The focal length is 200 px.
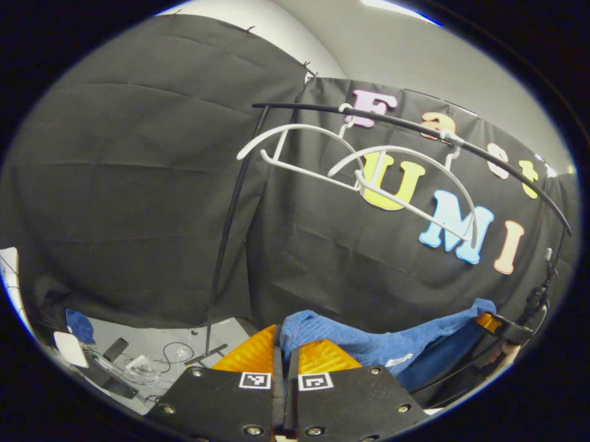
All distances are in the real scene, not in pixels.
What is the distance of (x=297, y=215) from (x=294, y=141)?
1.720 feet

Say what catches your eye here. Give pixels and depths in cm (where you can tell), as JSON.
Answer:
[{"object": "grey floor", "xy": [165, 344], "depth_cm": 70.5}, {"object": "blue ribbed garment", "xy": [380, 341]}, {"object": "blue cloth", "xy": [80, 325]}, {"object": "black rail", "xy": [441, 138]}]

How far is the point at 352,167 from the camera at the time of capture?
1.028m

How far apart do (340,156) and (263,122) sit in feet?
2.262

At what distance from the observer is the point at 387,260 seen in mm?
865

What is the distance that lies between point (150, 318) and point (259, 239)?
2.990 ft

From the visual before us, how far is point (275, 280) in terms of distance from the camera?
111.3 cm

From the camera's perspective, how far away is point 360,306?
0.889 meters

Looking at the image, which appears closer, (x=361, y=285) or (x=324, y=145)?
(x=361, y=285)

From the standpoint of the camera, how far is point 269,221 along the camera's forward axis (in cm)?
114.9

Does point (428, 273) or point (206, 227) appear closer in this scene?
point (428, 273)

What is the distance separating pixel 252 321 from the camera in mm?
1194

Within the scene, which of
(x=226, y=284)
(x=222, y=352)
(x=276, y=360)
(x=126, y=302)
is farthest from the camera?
(x=226, y=284)

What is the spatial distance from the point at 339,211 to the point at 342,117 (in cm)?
70.5

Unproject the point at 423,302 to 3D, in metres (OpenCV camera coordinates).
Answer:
(0.658, 0.456, 0.745)

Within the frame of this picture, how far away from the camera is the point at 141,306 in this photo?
731mm

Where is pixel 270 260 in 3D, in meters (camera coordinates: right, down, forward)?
(-0.147, 0.269, 1.138)

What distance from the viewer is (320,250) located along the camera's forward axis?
39.88 inches
